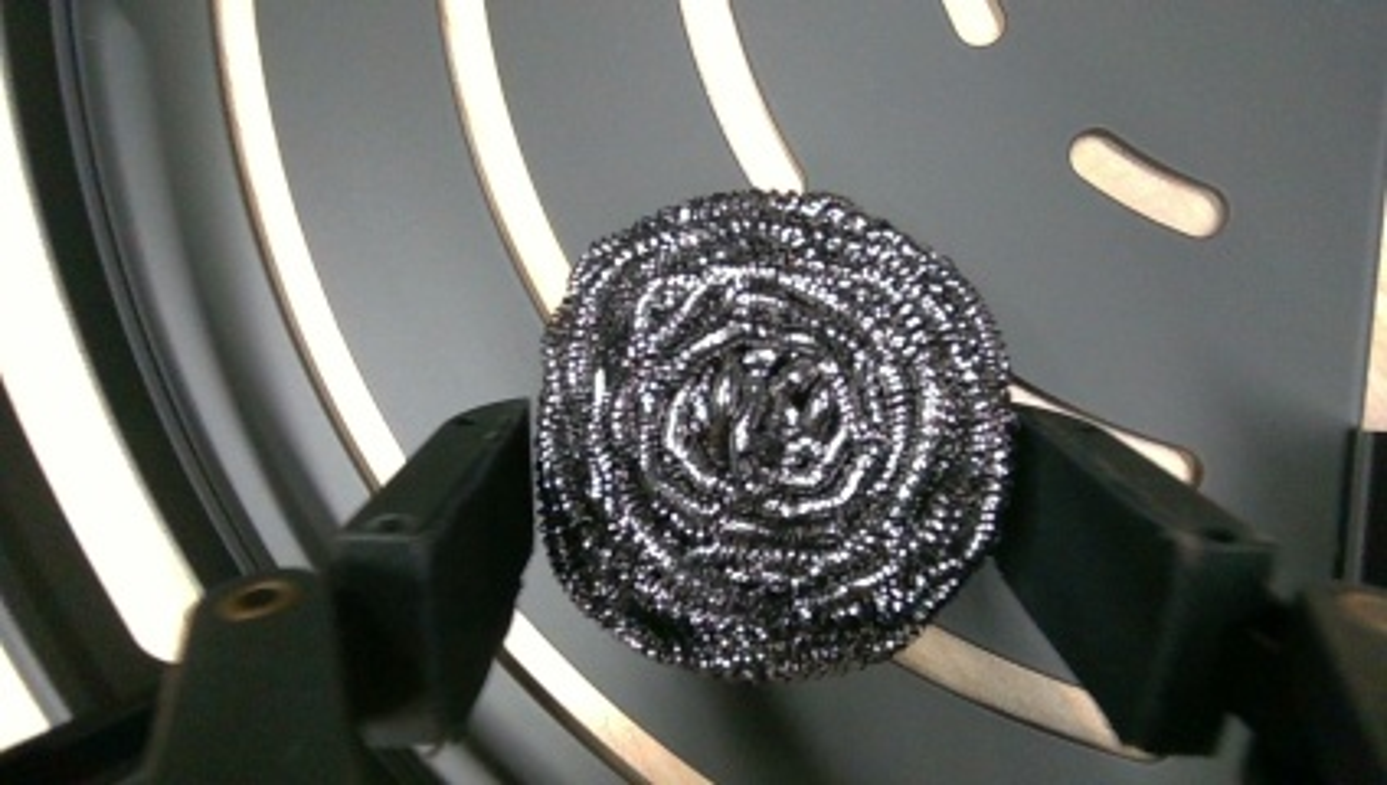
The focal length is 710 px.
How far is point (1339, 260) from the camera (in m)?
0.107
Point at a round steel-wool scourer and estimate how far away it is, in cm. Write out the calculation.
Location: (776, 417)
Endpoints: (776, 194), (776, 678)
Size in the image = 678 - 194 = 484 px
Real size ~ 4.9 cm
Distance = focal length * real size / size in the image = 710 * 4.9 / 484 = 7.2 cm
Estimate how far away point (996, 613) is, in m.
0.111
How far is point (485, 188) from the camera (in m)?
0.118
